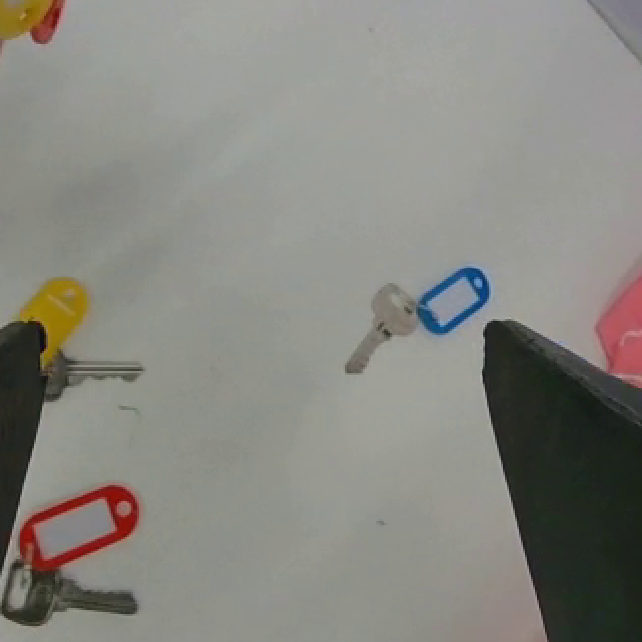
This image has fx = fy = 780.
Operator: If the silver key located at [395, 310] slid into the yellow tag located at [60, 306], which way would the yellow tag located at [60, 306] get knocked from the camera's view, right or left?
Robot: Left.
Operator: If something were placed exactly halfway between the silver key located at [395, 310] and the yellow tag located at [60, 306], would it appear to the left of the silver key located at [395, 310]?
Robot: Yes.
Operator: Pushing the red-tagged key located at [78, 528] rightward: does that bring it nearer the image centre?
Robot: Yes.
Operator: If every pixel's x were replaced by width minus x, which side would the red-tagged key located at [78, 528] land on, left or right?
Robot: Right.
